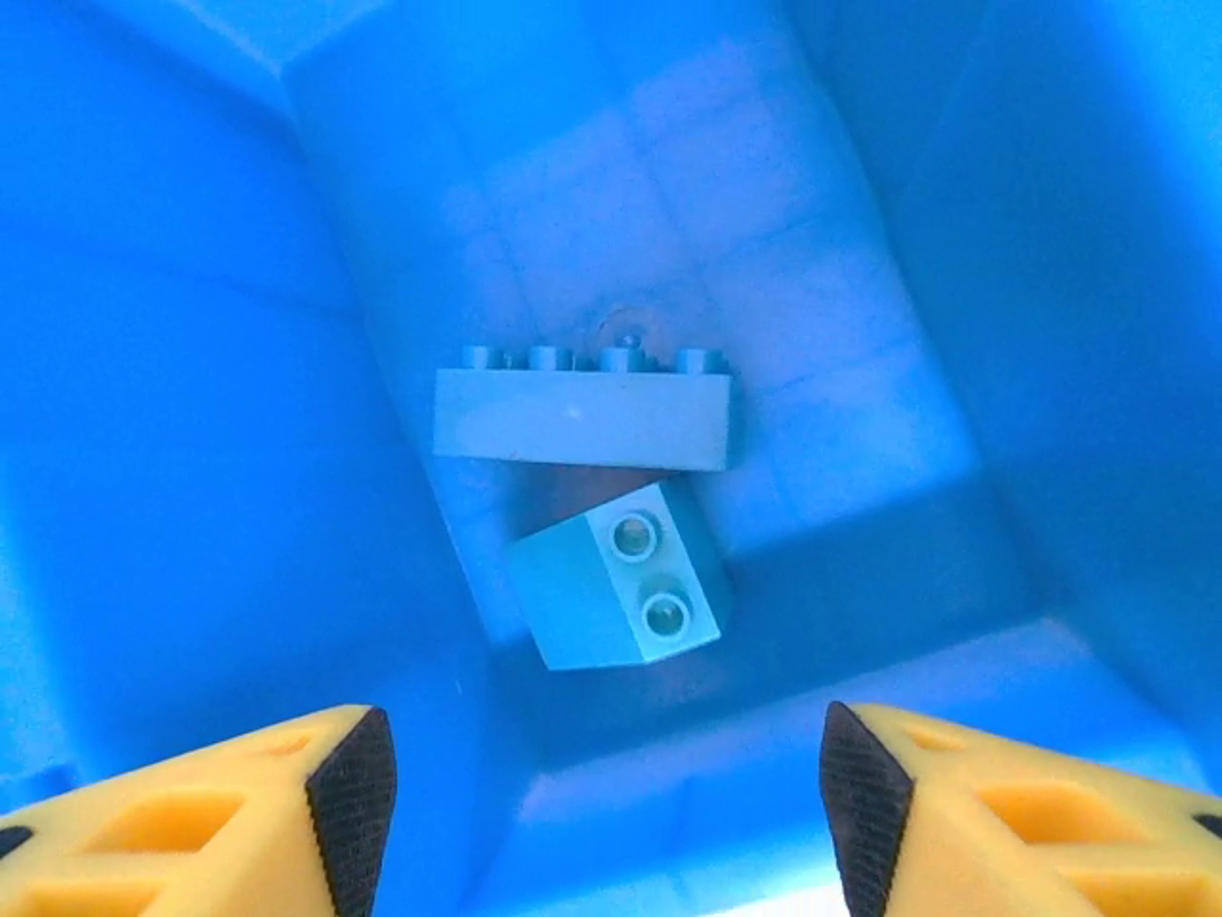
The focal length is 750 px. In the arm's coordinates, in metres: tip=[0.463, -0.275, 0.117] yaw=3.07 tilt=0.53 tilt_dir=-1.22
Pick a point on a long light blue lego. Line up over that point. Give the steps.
Long light blue lego: pixel (581, 411)
Going straight down, the gripper lands at: (667, 653)
Offset right in the image: about -0.017 m
Offset up in the image: about 0.047 m
Image right, in the arm's axes = (cos(yaw), sin(yaw)) = (cos(3.07), sin(3.07)) = (-0.997, 0.072)
Image up, in the arm's axes = (-sin(yaw), cos(yaw)) = (-0.072, -0.997)
Move = offset right * image right + offset up * image up = -0.017 * (-0.997, 0.072) + 0.047 * (-0.072, -0.997) = (0.014, -0.048) m
Goal = tip + move = (0.463, -0.275) + (0.014, -0.048) = (0.477, -0.323) m
Distance to move = sqrt(0.014^2 + (-0.048)^2) = 0.050 m
Lined up before the move (within 0.02 m)? 0.050 >= 0.02, so no
